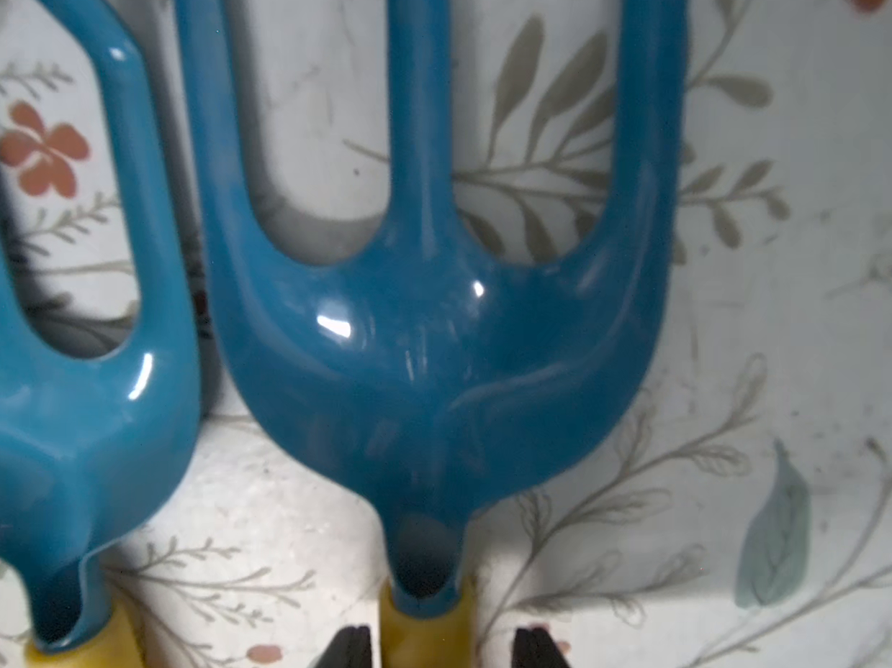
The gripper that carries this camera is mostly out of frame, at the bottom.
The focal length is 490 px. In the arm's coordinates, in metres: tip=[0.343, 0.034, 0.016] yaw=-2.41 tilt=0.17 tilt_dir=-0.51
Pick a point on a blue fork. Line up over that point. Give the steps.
Blue fork: pixel (433, 344)
Spot straight below the gripper: (452, 655)
Gap right in the image ≈ -0.004 m
Gap up in the image ≈ 0.057 m
Image right, in the arm's axes = (cos(yaw), sin(yaw)) = (cos(-2.41), sin(-2.41)) = (-0.744, -0.668)
Image up, in the arm's axes = (-sin(yaw), cos(yaw)) = (0.668, -0.744)
Move = gap right × image right + gap up × image up = -0.004 × (-0.744, -0.668) + 0.057 × (0.668, -0.744) = (0.041, -0.040) m
Target = tip + move = (0.343, 0.034) + (0.041, -0.040) = (0.384, -0.006) m
Length of the move = √(0.041² + (-0.040)²) = 0.057 m
Lined up before moving (within 0.02 m)? 0.057 ≥ 0.02, so no
